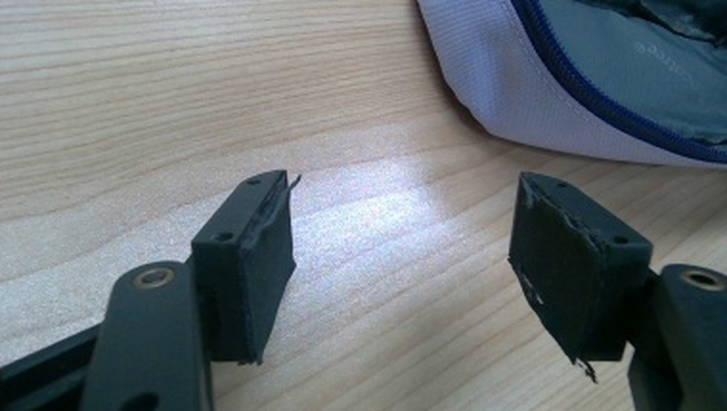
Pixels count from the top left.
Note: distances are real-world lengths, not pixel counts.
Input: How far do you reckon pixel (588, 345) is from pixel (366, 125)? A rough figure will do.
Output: 9cm.
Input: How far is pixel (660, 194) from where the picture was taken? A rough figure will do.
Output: 17cm.
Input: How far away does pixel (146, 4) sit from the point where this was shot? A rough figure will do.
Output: 14cm.
